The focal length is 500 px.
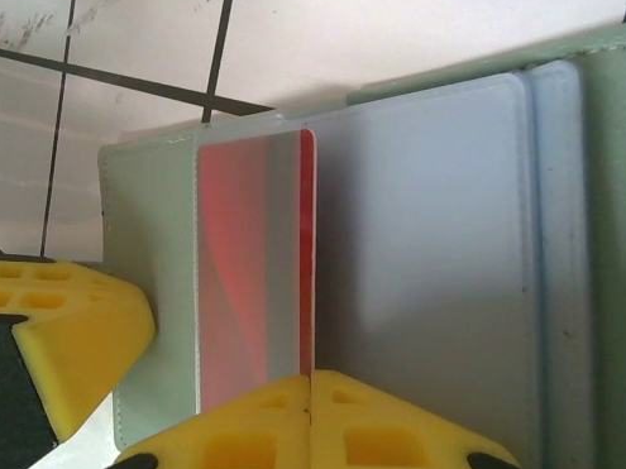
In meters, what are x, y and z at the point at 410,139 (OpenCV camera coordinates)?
(0.018, -0.018, 0.092)

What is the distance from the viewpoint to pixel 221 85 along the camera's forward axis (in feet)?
0.450

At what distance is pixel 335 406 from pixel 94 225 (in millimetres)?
142

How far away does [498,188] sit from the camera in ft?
0.269

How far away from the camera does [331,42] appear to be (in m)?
0.112

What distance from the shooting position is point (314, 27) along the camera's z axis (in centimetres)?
11.5

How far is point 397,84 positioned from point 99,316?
9.7 centimetres

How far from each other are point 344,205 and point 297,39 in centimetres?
4.5

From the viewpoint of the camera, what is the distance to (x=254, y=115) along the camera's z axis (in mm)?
128

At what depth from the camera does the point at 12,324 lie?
11.7cm

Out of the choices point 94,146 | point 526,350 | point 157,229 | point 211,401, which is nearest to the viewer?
point 526,350

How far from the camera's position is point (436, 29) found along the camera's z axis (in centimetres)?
9.6

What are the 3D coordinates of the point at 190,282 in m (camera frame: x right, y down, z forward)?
(-0.033, 0.013, 0.135)

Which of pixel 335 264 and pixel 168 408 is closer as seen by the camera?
pixel 335 264

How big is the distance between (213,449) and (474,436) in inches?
1.41

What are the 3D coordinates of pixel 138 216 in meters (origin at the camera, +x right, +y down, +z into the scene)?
(-0.056, -0.006, 0.157)

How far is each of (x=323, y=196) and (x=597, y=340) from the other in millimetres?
56

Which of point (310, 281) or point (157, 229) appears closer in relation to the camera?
point (310, 281)

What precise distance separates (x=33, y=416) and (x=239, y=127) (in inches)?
3.53

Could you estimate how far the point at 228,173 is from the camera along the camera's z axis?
0.114 meters

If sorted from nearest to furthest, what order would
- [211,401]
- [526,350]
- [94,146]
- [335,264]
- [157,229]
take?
[526,350]
[335,264]
[211,401]
[157,229]
[94,146]

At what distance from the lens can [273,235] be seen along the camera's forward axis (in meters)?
0.104

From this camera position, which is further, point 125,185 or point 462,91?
point 125,185
